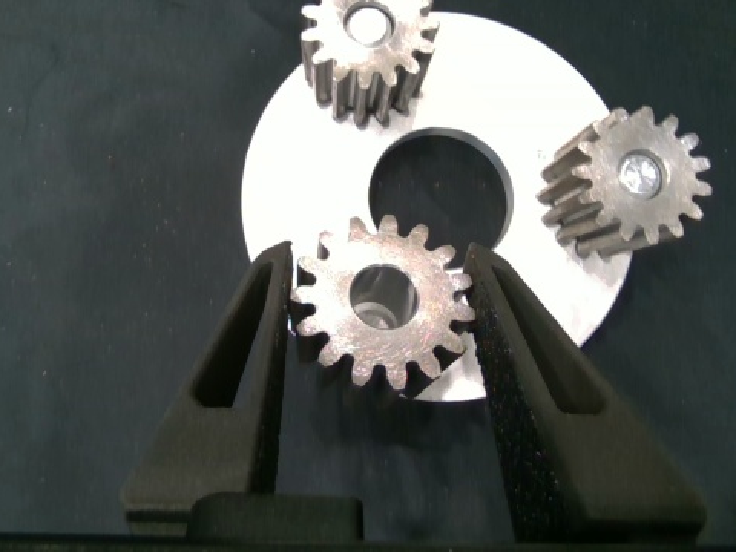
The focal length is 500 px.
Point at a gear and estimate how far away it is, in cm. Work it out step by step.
Position in the image: (620, 175)
Edge pixels: (606, 117), (641, 247)
Size in pixels = √((641 - 606)² + (247 - 117)²) = 135 px
Actual size ≈ 4.1 cm
Distance = focal length · actual size / size in pixels = 500 · 4.1 / 135 = 15.2 cm
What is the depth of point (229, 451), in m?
0.070
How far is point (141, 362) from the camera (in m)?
0.172
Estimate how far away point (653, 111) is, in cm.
19.0
